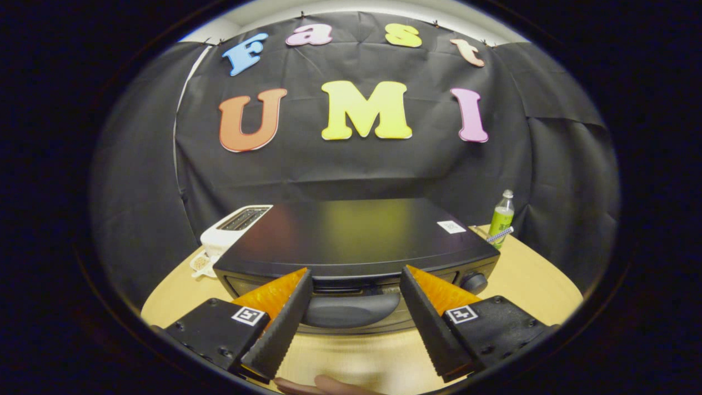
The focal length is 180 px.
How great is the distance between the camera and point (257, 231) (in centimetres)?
21.6

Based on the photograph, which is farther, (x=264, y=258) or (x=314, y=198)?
(x=314, y=198)

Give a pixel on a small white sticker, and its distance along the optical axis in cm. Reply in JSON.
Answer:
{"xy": [451, 226], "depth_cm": 21.6}

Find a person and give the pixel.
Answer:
(329, 386)

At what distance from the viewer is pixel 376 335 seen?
0.203 meters

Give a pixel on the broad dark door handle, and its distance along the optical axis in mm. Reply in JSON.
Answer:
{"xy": [352, 310], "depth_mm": 115}

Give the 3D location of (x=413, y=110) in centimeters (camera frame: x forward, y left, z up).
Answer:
(62.4, -24.7, 40.6)

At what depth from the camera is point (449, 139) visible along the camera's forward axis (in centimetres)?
61.7

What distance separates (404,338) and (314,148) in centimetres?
66.7

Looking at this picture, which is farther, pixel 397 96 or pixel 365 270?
pixel 397 96

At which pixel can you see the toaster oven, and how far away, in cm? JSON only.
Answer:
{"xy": [357, 237], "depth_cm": 20.4}

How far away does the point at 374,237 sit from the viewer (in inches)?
7.93

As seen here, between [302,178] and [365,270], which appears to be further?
[302,178]

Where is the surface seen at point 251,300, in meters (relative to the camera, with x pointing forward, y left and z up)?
(0.079, 0.060, -0.069)

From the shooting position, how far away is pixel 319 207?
1.016 ft

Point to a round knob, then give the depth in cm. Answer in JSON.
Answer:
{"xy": [474, 283], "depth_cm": 13.9}

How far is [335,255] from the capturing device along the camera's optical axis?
0.167 metres

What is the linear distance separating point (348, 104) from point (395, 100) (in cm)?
19.2

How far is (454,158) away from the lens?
626 millimetres

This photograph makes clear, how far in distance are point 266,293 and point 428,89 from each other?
0.893 metres

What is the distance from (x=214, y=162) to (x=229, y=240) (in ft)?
1.837

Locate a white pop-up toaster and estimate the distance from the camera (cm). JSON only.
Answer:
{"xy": [233, 228], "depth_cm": 29.3}

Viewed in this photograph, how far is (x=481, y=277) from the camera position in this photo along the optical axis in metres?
0.143
